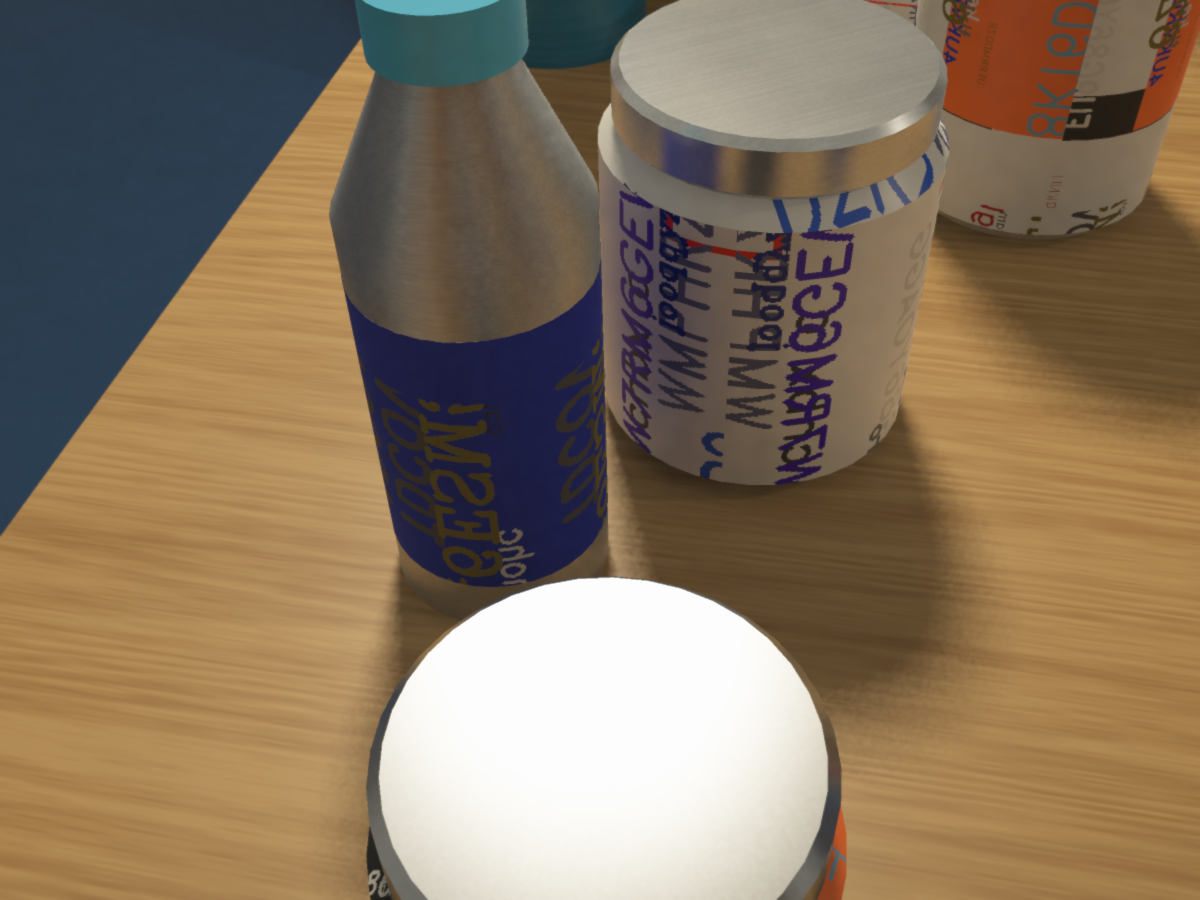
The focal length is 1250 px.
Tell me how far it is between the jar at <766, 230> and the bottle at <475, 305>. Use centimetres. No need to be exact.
7 centimeters
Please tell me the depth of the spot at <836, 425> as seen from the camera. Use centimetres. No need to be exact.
32 centimeters
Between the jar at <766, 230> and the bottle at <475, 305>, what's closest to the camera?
the bottle
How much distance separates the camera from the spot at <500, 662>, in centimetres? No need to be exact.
18 centimeters
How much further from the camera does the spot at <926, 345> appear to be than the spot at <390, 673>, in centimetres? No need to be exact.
8 centimeters
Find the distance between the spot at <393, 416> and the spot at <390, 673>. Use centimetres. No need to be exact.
7 centimeters
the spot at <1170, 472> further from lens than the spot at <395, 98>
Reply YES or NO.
YES
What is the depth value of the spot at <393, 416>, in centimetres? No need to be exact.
26 centimeters
